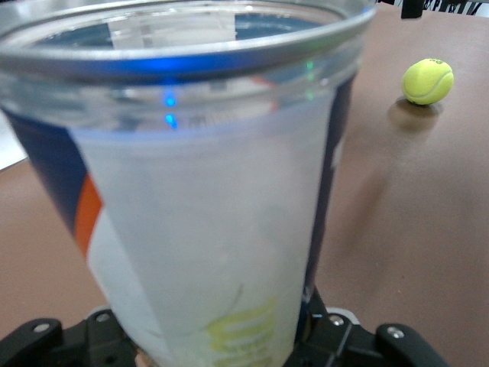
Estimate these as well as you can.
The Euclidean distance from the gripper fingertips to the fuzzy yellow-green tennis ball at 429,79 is 44.4 cm.
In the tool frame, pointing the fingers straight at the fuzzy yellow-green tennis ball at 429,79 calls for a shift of 27.8 cm right and 19.5 cm up.
